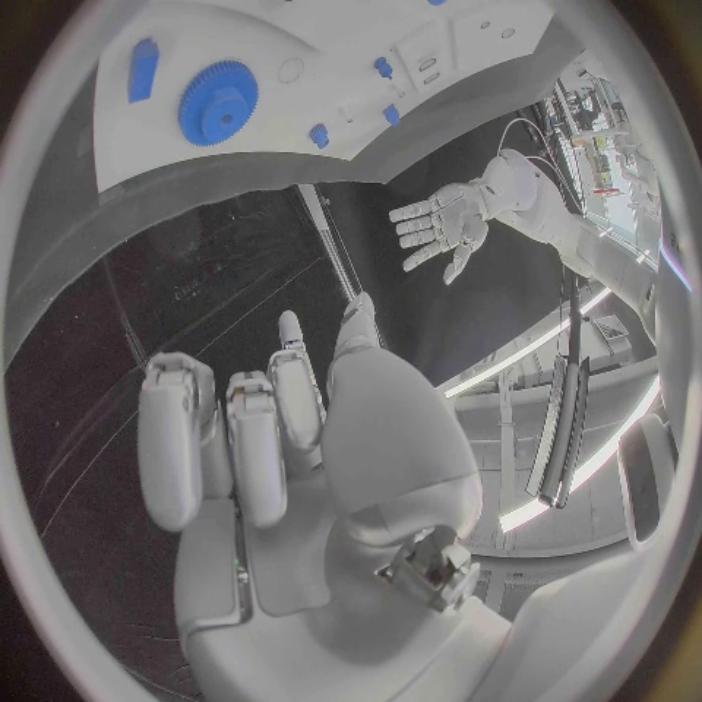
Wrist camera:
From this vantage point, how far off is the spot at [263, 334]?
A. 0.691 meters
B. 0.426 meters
A
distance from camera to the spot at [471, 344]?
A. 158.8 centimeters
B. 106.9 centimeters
B
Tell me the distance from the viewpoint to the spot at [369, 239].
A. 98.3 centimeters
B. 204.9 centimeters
A
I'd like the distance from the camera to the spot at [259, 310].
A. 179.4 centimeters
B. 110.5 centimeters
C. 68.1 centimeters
C
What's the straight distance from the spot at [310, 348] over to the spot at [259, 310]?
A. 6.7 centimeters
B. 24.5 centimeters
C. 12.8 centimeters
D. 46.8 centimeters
B
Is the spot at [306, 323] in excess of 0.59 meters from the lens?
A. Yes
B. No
A
